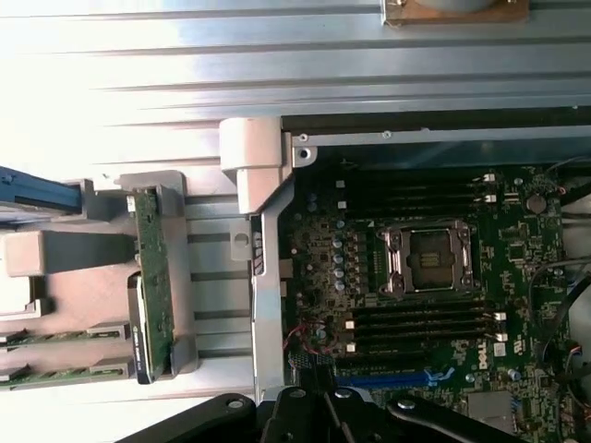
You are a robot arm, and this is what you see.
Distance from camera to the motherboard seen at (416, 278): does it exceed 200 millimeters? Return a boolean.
true
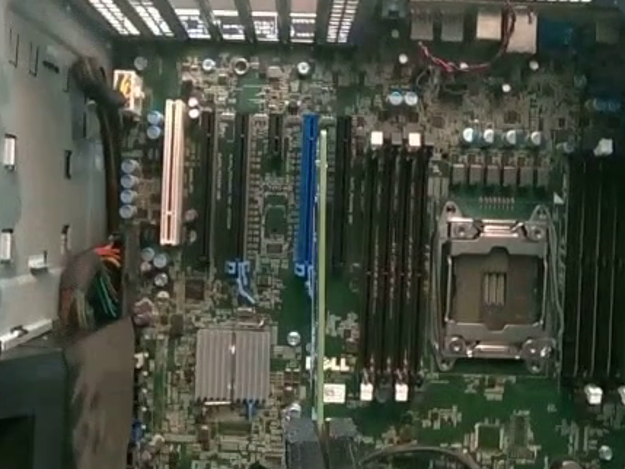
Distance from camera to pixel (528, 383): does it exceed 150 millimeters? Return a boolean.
true
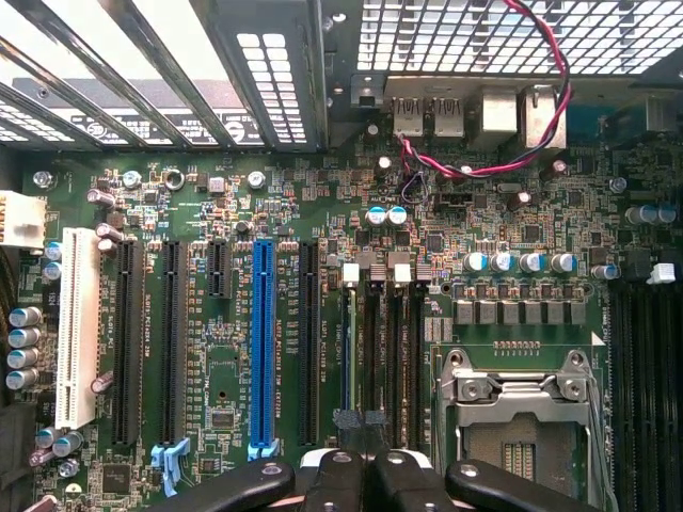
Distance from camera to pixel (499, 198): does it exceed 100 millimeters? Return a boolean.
true
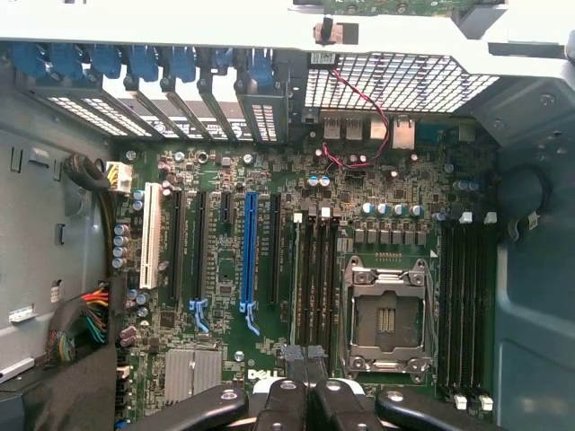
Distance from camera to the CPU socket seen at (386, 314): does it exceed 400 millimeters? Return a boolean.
false
